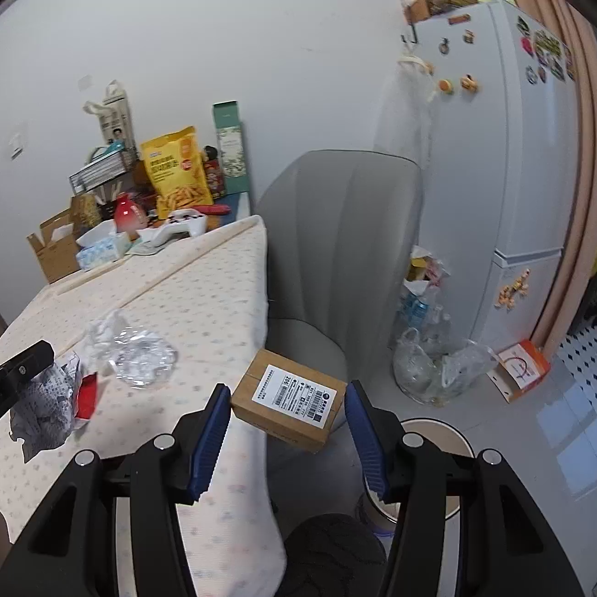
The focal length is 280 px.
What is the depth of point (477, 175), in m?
0.685
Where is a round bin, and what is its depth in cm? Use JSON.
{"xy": [453, 442], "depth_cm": 49.5}
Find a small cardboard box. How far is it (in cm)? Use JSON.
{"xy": [282, 397], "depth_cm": 11.9}
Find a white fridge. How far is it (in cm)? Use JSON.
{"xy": [501, 172], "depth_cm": 57.4}
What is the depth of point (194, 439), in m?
0.079
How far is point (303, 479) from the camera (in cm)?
84.5
